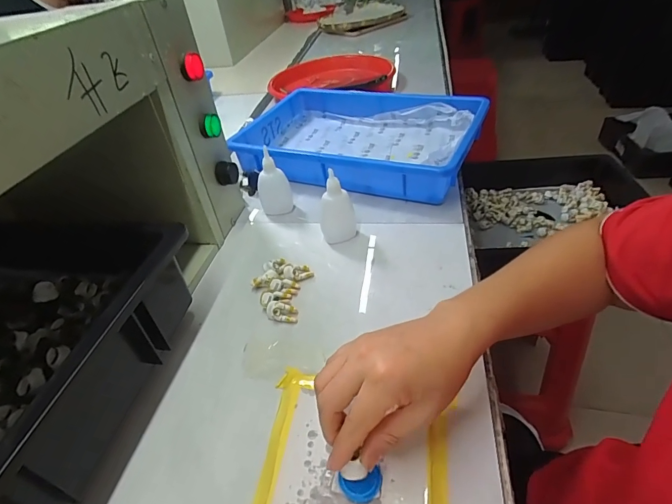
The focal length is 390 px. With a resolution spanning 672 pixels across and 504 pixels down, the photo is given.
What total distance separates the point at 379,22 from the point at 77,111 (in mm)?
1187

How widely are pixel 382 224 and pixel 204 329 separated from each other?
252mm

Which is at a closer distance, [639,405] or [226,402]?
[226,402]

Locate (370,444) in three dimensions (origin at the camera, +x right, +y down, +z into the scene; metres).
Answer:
(0.023, 0.129, 0.266)

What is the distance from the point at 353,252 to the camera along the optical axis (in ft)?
1.566

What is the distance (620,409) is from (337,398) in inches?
42.07

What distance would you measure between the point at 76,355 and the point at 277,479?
0.561ft

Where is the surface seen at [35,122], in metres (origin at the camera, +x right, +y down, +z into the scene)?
(-0.204, -0.088, 0.255)

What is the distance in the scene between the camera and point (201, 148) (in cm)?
46.2

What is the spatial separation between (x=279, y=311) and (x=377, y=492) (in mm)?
185

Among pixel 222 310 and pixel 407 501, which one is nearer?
pixel 407 501

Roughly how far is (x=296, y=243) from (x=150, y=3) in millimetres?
292

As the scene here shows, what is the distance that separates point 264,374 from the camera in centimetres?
35.9

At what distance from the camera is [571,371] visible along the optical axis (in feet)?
2.820

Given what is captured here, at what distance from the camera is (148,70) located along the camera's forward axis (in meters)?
0.360

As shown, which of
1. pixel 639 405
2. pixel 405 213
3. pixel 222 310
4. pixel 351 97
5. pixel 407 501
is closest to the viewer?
pixel 407 501

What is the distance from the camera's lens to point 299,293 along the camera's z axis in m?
0.433

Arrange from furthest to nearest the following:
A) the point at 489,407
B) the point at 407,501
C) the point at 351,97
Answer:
the point at 351,97
the point at 489,407
the point at 407,501

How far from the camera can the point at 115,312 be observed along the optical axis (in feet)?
1.004

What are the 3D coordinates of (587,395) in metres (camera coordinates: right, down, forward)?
(0.647, 0.368, 1.037)

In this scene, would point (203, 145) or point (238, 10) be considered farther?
point (238, 10)

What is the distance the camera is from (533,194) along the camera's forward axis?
88.2 centimetres

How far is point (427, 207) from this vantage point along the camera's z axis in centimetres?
52.6
